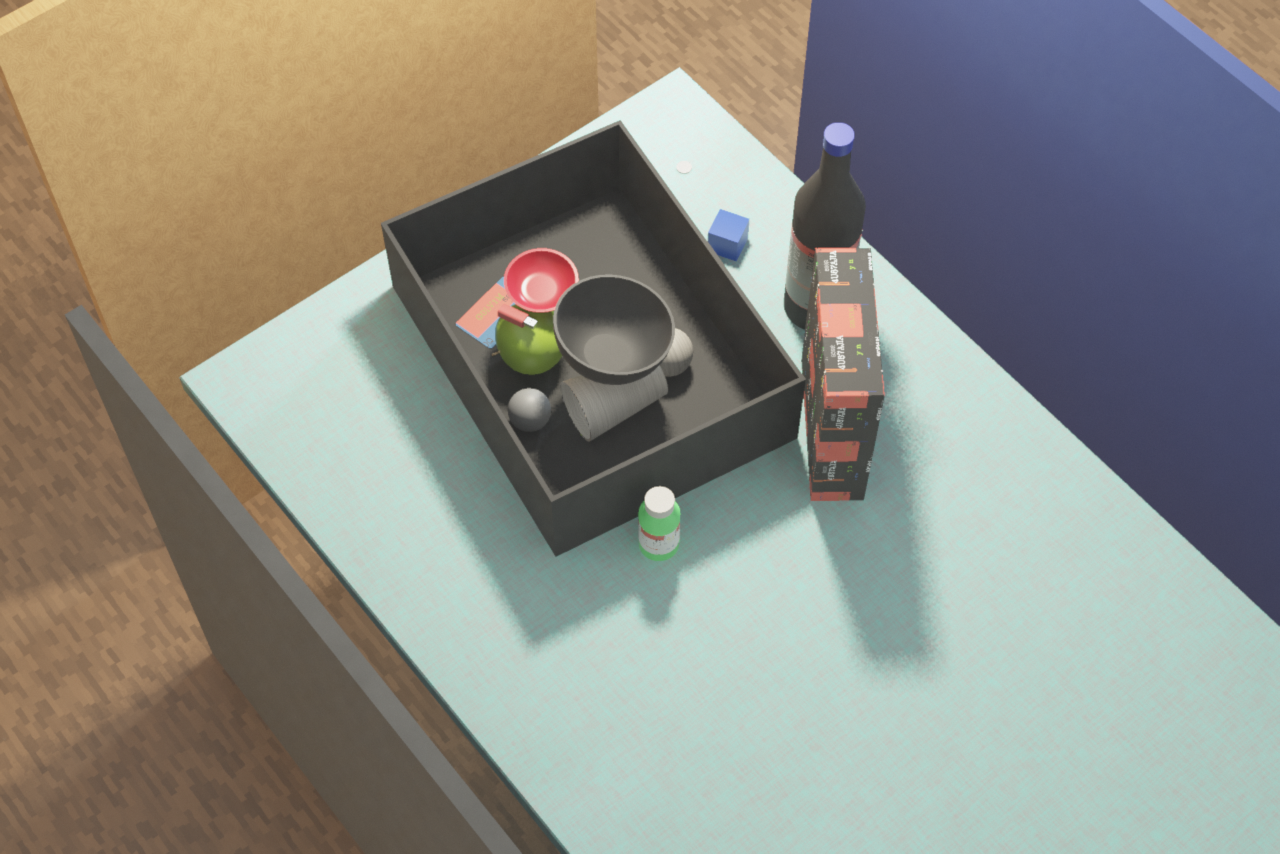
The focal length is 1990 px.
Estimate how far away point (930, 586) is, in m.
2.078
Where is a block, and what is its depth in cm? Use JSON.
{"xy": [728, 234], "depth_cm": 226.9}
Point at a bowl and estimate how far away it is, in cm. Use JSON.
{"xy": [539, 279], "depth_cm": 217.9}
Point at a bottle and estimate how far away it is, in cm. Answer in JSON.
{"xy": [822, 218], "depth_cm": 207.7}
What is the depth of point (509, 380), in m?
2.207
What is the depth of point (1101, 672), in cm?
202.7
